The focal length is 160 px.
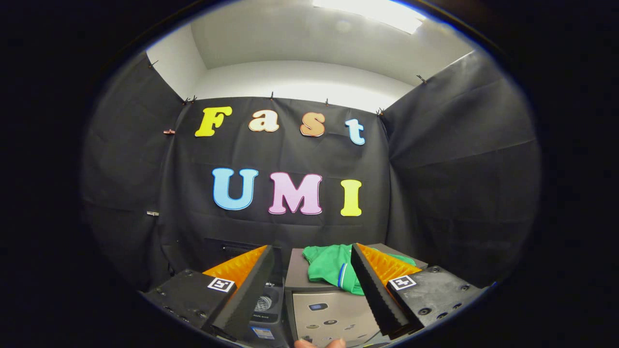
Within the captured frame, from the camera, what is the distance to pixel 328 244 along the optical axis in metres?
0.997

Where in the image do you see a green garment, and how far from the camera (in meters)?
[331,268], 0.349 meters

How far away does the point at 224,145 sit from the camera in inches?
40.36

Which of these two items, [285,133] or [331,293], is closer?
[331,293]

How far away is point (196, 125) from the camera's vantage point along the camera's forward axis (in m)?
1.009

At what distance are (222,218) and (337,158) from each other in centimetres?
95.6

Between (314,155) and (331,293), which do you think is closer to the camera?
(331,293)

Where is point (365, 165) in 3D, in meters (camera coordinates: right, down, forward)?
(0.405, -0.139, 1.197)

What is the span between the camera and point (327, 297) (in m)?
0.273

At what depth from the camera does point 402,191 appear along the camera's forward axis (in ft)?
3.445

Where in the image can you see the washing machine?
(264,309)

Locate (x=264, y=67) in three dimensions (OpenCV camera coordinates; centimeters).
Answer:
(-61.5, -162.6, 141.4)

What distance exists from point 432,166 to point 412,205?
0.339 metres

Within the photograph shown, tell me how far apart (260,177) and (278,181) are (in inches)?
4.97

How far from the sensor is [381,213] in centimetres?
110.2

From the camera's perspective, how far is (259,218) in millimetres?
951

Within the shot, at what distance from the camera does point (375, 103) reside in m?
1.482

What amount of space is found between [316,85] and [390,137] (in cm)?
99.4

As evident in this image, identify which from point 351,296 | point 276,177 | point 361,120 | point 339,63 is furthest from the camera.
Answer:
point 339,63
